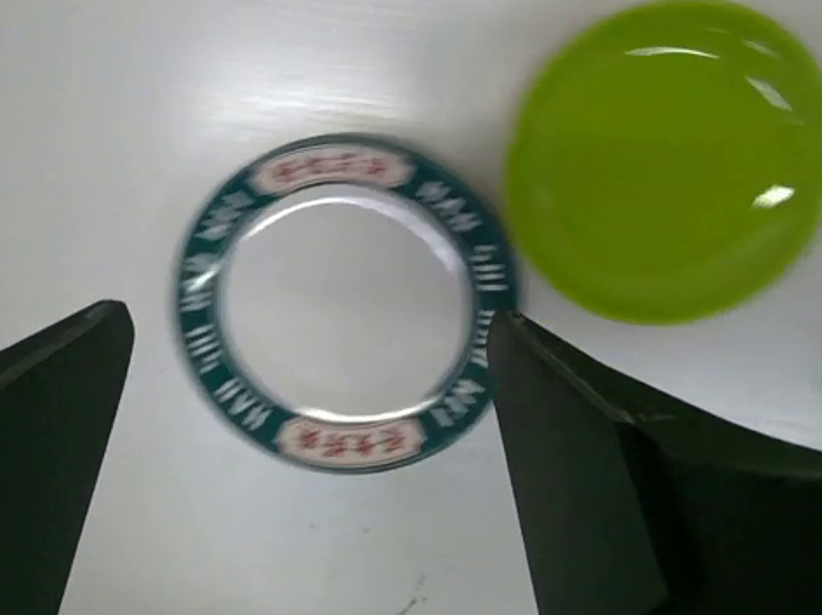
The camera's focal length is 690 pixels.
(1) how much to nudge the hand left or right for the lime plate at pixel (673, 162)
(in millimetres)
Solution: 168mm right.
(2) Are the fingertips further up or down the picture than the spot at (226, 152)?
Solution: Down.
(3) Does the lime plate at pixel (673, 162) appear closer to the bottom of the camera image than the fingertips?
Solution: No.
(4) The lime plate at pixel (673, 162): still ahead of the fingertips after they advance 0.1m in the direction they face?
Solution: Yes.
